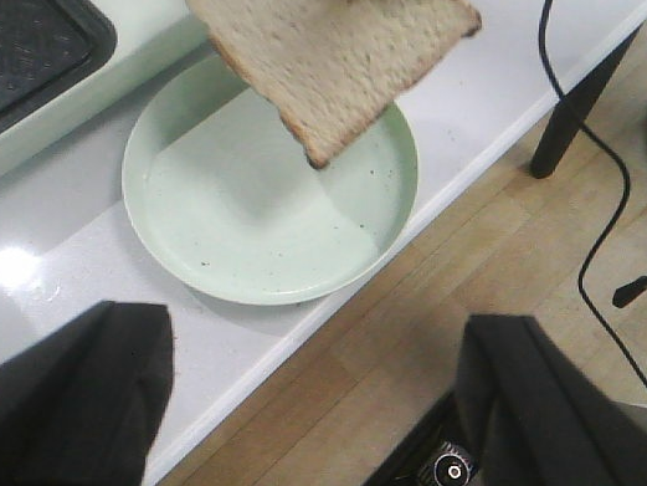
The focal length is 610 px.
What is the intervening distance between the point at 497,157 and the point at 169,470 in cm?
28.0

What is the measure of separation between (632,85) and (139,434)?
1525 mm

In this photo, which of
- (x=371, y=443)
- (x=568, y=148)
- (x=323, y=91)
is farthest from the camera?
(x=568, y=148)

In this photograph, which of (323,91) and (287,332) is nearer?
(323,91)

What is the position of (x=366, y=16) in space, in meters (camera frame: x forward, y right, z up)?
(0.281, 0.020, 0.106)

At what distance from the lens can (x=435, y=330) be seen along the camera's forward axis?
1.149 metres

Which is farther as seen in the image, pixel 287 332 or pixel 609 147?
pixel 609 147

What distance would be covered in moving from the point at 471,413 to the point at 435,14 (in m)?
0.222

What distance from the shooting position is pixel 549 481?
0.073 metres

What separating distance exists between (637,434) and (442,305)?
3.633 ft

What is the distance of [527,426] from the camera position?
0.269ft

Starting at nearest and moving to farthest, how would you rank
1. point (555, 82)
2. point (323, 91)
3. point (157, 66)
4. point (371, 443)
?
point (323, 91) < point (157, 66) < point (555, 82) < point (371, 443)

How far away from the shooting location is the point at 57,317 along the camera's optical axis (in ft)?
1.187

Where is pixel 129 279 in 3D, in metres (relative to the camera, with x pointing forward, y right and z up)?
(0.371, -0.117, -0.022)

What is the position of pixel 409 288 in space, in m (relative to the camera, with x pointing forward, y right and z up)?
(1.177, 0.165, -0.088)

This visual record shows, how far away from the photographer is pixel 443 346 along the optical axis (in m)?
1.139

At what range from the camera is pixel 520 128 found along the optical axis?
0.417 metres

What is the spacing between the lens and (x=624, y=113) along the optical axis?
1346 mm

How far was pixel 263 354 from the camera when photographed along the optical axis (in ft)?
1.168

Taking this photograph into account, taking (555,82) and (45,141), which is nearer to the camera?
(45,141)

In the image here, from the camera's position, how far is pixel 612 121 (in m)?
1.338

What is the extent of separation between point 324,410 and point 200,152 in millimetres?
783

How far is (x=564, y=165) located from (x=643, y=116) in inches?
9.25
